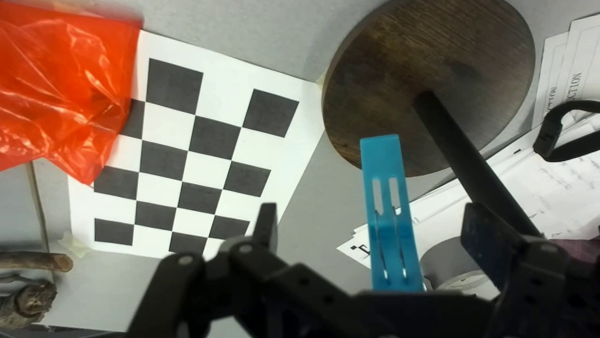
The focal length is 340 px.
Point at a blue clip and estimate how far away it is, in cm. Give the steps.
Position in the image: (396, 275)
Opposite edges: (367, 217), (410, 212)
Size in pixels = sqrt((410 - 367)^2 + (217 - 212)^2) = 43 px
Real size ≈ 2.1 cm
Distance = focal length * real size / size in pixels = 340 * 2.1 / 43 = 16.6 cm
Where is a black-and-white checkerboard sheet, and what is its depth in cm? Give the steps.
Position in the image: (215, 144)
Opposite edges: (124, 127), (286, 206)
Size in pixels = sqrt((286 - 124)^2 + (206 - 127)^2) = 180 px
Real size ≈ 17.4 cm
Distance = focal length * real size / size in pixels = 340 * 17.4 / 180 = 32.9 cm
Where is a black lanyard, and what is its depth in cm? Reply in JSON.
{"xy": [584, 146], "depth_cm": 32.0}
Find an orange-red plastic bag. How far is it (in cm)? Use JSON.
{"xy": [67, 52], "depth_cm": 23.7}
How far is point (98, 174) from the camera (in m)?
0.330
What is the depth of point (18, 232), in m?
0.374
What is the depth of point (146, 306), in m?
0.089
